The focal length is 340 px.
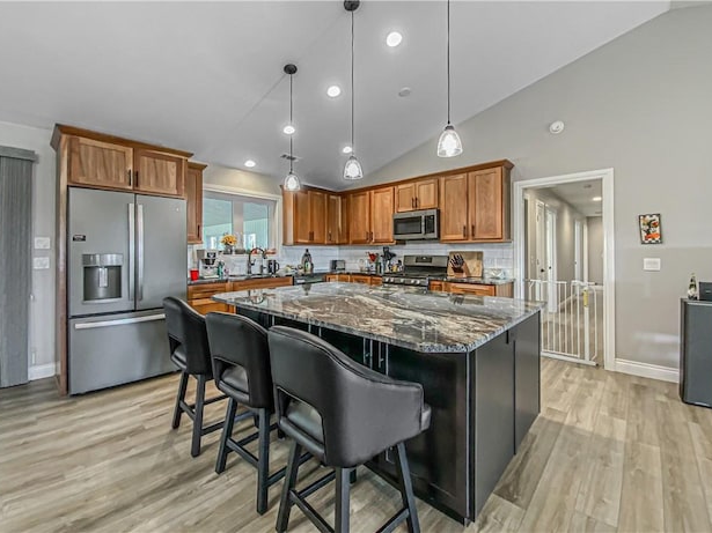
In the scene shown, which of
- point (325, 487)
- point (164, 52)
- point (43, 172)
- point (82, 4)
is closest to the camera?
point (325, 487)

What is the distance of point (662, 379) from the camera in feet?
11.0

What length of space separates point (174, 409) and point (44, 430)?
2.75 feet

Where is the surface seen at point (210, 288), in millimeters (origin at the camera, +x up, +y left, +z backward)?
(-267, 1784, -4100)

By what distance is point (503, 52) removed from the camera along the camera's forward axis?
11.6 feet

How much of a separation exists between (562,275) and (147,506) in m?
8.45

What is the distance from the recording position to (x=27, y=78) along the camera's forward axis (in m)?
2.66

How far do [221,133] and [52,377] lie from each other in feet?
10.4

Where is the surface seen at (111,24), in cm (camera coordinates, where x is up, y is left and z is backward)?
(175, 176, -242)

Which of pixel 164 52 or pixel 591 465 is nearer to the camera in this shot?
pixel 591 465

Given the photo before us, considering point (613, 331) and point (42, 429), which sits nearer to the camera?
point (42, 429)

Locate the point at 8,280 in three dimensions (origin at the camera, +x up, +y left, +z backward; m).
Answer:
(-0.13, 3.27, -3.14)

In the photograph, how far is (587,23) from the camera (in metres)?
3.34

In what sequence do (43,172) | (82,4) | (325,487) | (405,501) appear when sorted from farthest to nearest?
(43,172) > (82,4) > (325,487) > (405,501)

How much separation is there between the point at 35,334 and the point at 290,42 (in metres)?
3.77

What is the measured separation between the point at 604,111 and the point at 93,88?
5.02 meters

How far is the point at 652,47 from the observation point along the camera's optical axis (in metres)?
3.39

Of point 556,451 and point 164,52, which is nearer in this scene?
point 556,451

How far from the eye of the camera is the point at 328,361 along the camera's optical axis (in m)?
1.15

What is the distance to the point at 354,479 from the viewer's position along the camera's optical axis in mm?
1873

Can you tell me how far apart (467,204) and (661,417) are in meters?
2.93

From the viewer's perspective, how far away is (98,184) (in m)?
3.09

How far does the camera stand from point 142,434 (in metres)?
2.38
